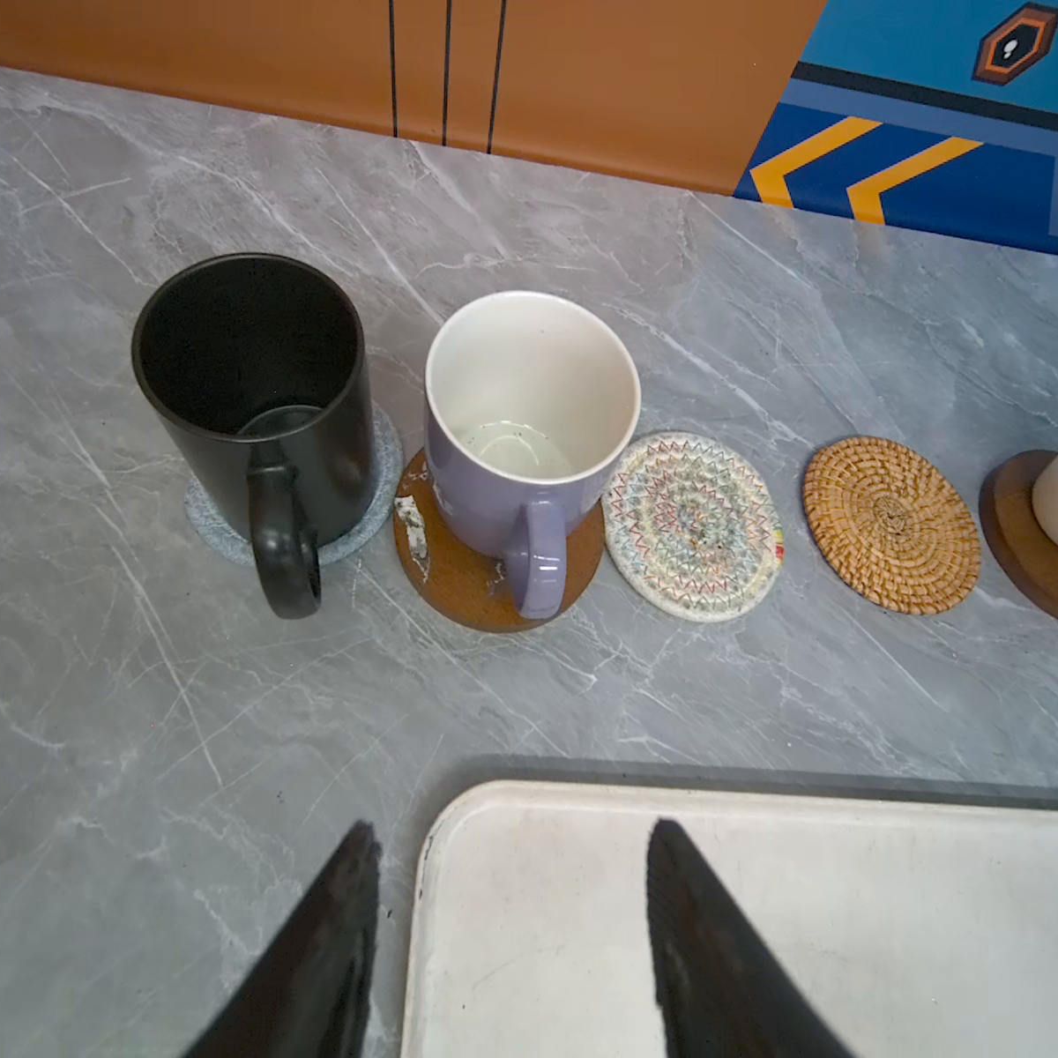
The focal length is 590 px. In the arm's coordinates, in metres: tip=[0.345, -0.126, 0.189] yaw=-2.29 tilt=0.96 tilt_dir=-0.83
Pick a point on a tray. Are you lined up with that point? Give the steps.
Tray: at (882, 915)
Going straight down, the gripper lands at: (442, 855)
Error right in the image ≈ 0.193 m
Error up in the image ≈ -0.023 m
Image right, in the arm's axes = (cos(yaw), sin(yaw)) = (cos(-2.29), sin(-2.29)) = (-0.659, -0.752)
Image up, in the arm's axes = (-sin(yaw), cos(yaw)) = (0.752, -0.659)
Move = error right × image right + error up × image up = 0.193 × (-0.659, -0.752) + (-0.023) × (0.752, -0.659) = (-0.144, -0.130) m
New position = tip + move = (0.345, -0.126) + (-0.144, -0.130) = (0.201, -0.256) m
Length of the move = √((-0.144)² + (-0.130)²) = 0.194 m
Lined up (within 0.02 m)? 0.194 ≥ 0.02, so no
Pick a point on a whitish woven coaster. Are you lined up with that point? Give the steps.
Whitish woven coaster: at (695, 528)
Going straight down, the gripper lands at: (442, 855)
Error right in the image ≈ 0.129 m
Error up in the image ≈ 0.147 m
Image right, in the arm's axes = (cos(yaw), sin(yaw)) = (cos(-2.29), sin(-2.29)) = (-0.659, -0.752)
Image up, in the arm's axes = (-sin(yaw), cos(yaw)) = (0.752, -0.659)
Move = error right × image right + error up × image up = 0.129 × (-0.659, -0.752) + 0.147 × (0.752, -0.659) = (0.026, -0.194) m
New position = tip + move = (0.345, -0.126) + (0.026, -0.194) = (0.371, -0.320) m
Length of the move = √(0.026² + (-0.194)²) = 0.196 m
Lined up (within 0.02 m)? 0.196 ≥ 0.02, so no
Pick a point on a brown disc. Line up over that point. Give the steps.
Brown disc: at (469, 587)
Going straight down, the gripper lands at: (442, 855)
Error right in the image ≈ 0.007 m
Error up in the image ≈ 0.107 m
Image right, in the arm's axes = (cos(yaw), sin(yaw)) = (cos(-2.29), sin(-2.29)) = (-0.659, -0.752)
Image up, in the arm's axes = (-sin(yaw), cos(yaw)) = (0.752, -0.659)
Move = error right × image right + error up × image up = 0.007 × (-0.659, -0.752) + 0.107 × (0.752, -0.659) = (0.076, -0.076) m
New position = tip + move = (0.345, -0.126) + (0.076, -0.076) = (0.421, -0.202) m
Length of the move = √(0.076² + (-0.076)²) = 0.107 m
Already lined up (within 0.02 m)? 0.107 ≥ 0.02, so no
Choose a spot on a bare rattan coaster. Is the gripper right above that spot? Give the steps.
Bare rattan coaster: at (890, 523)
Going straight down, the gripper lands at: (442, 855)
Error right in the image ≈ 0.252 m
Error up in the image ≈ 0.158 m
Image right, in the arm's axes = (cos(yaw), sin(yaw)) = (cos(-2.29), sin(-2.29)) = (-0.659, -0.752)
Image up, in the arm's axes = (-sin(yaw), cos(yaw)) = (0.752, -0.659)
Move = error right × image right + error up × image up = 0.252 × (-0.659, -0.752) + 0.158 × (0.752, -0.659) = (-0.047, -0.294) m
New position = tip + move = (0.345, -0.126) + (-0.047, -0.294) = (0.298, -0.420) m
Length of the move = √((-0.047)² + (-0.294)²) = 0.298 m
Lined up (within 0.02 m)? 0.298 ≥ 0.02, so no
